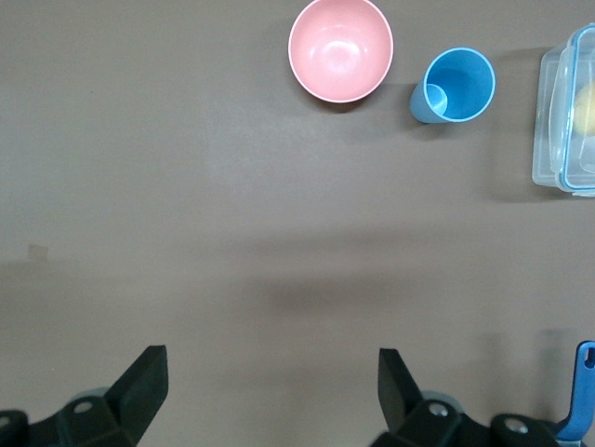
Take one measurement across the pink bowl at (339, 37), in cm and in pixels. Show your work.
True size ≈ 13.4 cm
Edges: (288, 51), (392, 51)
Size in pixels = 392 - 288 = 104 px
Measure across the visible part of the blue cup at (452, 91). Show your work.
True size ≈ 9.4 cm
Edges: (452, 48), (452, 121)
Size in pixels = 121 - 48 = 73 px
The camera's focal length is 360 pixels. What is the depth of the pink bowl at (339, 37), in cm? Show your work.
Distance = focal length · true size / size in pixels = 360 · 13.4 / 104 = 46.4 cm
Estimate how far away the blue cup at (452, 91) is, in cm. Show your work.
Distance = focal length · true size / size in pixels = 360 · 9.4 / 73 = 46.4 cm
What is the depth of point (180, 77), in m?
0.520
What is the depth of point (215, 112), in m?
0.525
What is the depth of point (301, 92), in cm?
52.0
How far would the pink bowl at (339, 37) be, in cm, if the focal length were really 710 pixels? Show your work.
Distance = focal length · true size / size in pixels = 710 · 13.4 / 104 = 91.5 cm
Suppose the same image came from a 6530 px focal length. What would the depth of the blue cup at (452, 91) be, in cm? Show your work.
Distance = focal length · true size / size in pixels = 6530 · 9.4 / 73 = 840.8 cm
